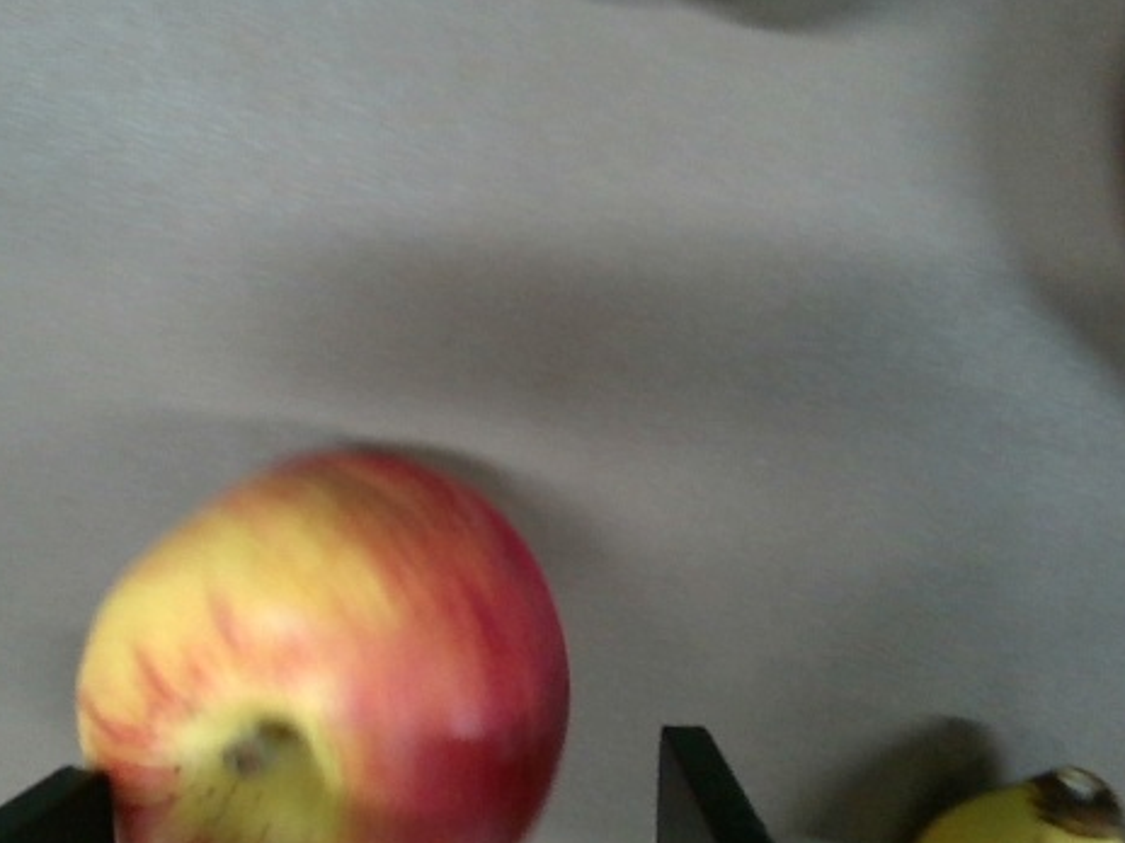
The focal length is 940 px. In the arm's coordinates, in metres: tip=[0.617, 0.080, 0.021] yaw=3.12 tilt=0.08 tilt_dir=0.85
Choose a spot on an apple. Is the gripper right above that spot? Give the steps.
Apple: at (326, 706)
Spot straight below the gripper: (382, 777)
Offset right in the image ~ -0.003 m
Offset up in the image ~ 0.028 m
Image right, in the arm's axes = (cos(yaw), sin(yaw)) = (cos(3.12), sin(3.12)) = (-1.000, 0.022)
Image up, in the arm's axes = (-sin(yaw), cos(yaw)) = (-0.022, -1.000)
Move = offset right * image right + offset up * image up = -0.003 * (-1.000, 0.022) + 0.028 * (-0.022, -1.000) = (0.002, -0.028) m
Target = tip + move = (0.617, 0.080) + (0.002, -0.028) = (0.619, 0.052) m
Length of the move = sqrt(0.002**2 + (-0.028)**2) = 0.028 m
Lined up (within 0.02 m)? 0.028 >= 0.02, so no
